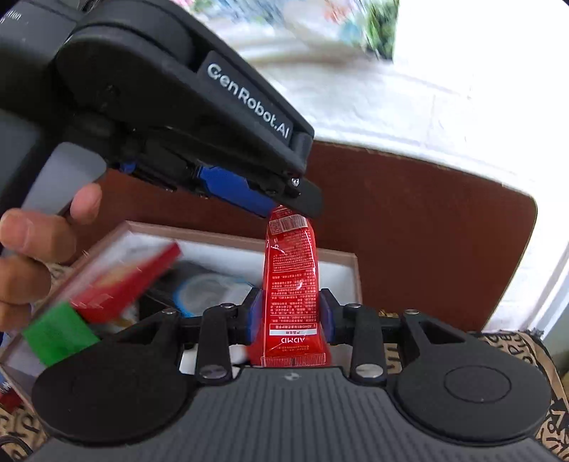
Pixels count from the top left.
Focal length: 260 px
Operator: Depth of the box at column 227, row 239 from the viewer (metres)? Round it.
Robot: 0.30 m
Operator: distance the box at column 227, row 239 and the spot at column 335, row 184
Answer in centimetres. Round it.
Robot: 14 cm
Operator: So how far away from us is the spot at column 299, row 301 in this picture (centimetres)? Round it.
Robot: 13 cm
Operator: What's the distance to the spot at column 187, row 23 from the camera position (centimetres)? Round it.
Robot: 5 cm
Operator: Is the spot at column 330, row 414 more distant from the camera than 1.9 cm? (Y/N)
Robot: Y
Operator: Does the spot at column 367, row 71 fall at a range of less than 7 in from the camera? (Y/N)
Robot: N
